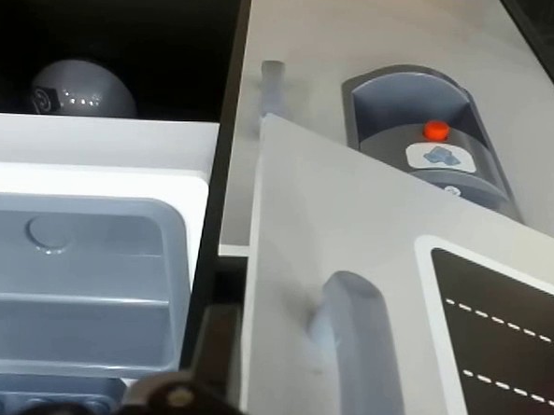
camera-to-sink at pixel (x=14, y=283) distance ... 61.3 cm.
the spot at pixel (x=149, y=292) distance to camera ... 60.7 cm.
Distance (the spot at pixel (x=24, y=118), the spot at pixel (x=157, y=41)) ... 36.3 cm.
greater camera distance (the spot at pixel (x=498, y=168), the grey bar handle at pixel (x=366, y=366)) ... The spot at pixel (x=498, y=168).
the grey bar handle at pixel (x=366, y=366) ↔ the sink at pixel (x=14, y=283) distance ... 49.7 cm.
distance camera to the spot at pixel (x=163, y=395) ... 11.4 cm.
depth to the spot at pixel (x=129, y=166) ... 46.5 cm.
